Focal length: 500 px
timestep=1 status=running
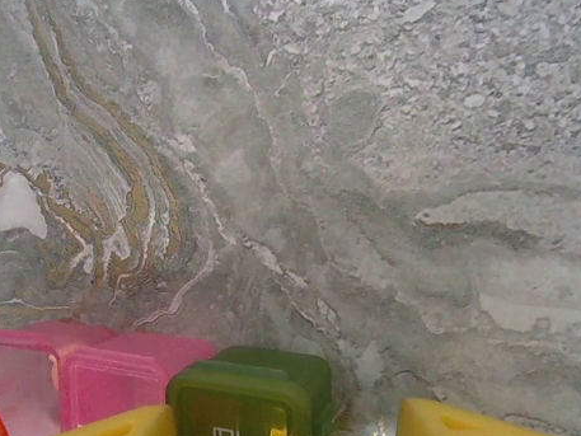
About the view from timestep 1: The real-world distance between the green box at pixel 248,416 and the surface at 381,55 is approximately 7 centimetres.
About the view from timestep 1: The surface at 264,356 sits 10 centimetres from the camera.
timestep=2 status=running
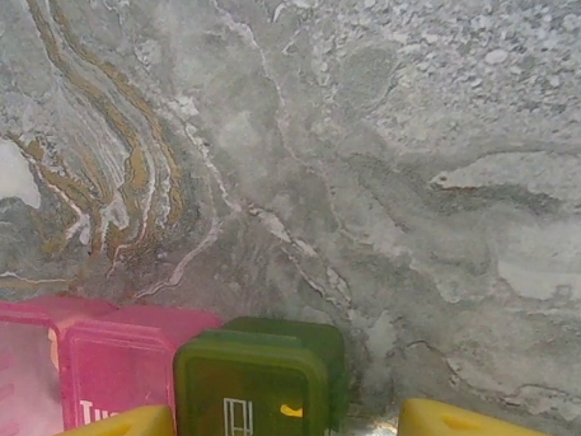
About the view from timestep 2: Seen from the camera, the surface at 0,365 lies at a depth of 12 centimetres.
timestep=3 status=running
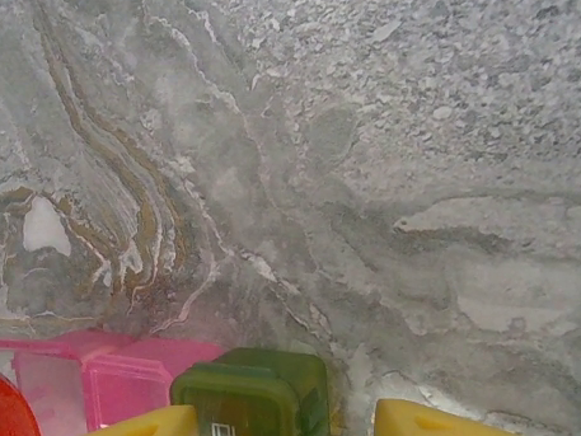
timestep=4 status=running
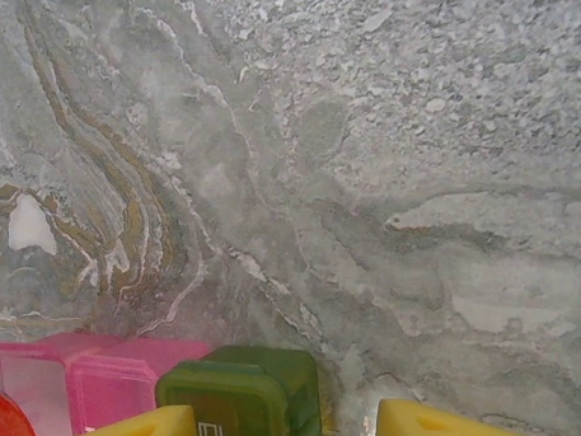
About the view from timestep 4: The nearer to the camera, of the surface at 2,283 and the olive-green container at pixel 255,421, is the olive-green container at pixel 255,421.
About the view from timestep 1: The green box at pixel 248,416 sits 9 centimetres from the camera.
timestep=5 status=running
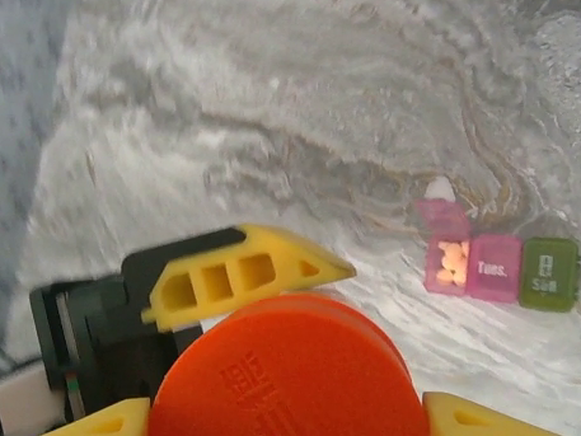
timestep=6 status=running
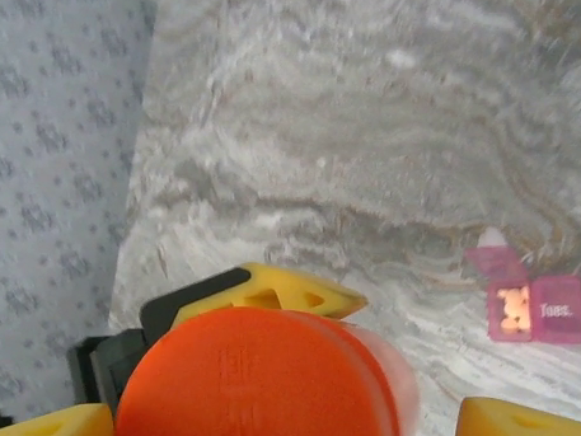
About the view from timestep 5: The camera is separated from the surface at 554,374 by 29 centimetres.
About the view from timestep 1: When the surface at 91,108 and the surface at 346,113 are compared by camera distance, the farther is the surface at 91,108.
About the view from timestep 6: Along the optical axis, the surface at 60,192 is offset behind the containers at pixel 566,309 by 42 centimetres.
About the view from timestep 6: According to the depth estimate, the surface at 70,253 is 72 centimetres from the camera.
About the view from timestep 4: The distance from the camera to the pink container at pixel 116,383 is 11 centimetres.
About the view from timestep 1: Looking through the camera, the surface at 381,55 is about 10 centimetres away.
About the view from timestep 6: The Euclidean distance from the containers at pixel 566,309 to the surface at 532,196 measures 8 centimetres.
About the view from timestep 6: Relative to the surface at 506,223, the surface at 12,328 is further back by 31 centimetres.
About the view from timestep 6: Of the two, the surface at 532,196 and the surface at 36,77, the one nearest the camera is the surface at 532,196.
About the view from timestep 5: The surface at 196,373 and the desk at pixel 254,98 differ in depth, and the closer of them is the surface at 196,373.
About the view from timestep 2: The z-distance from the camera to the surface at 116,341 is 10 centimetres.
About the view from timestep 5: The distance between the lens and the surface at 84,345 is 15 centimetres.
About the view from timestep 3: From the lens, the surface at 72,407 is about 15 centimetres away.
